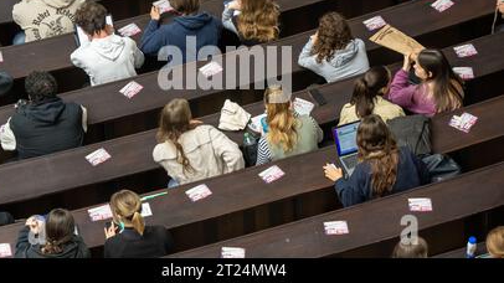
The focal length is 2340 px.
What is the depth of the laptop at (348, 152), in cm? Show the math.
Edges: (347, 123), (345, 176)
Physical size: about 25.9 cm
Size in pixels = sqrt((347 - 345)^2 + (176 - 123)^2) = 53 px
Depth = focal length * physical size / size in pixels = 2340 * 25.9 / 53 = 1143.5 cm
